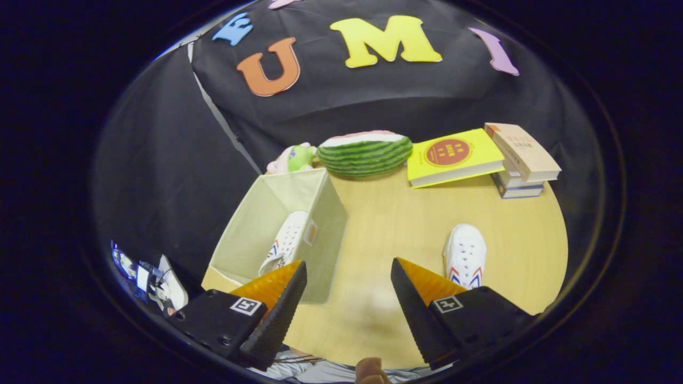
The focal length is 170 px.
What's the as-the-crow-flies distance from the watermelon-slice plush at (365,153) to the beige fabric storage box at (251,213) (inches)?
About 13.0 in.
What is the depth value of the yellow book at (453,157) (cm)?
37.7 cm, roughly.
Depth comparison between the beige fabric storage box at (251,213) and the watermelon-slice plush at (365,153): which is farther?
The watermelon-slice plush is the more distant one.
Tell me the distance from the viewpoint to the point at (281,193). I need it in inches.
15.7 in, roughly.
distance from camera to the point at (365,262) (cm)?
33.6 cm, roughly.
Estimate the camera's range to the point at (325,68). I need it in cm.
The camera is 48.9 cm from the point at (325,68).
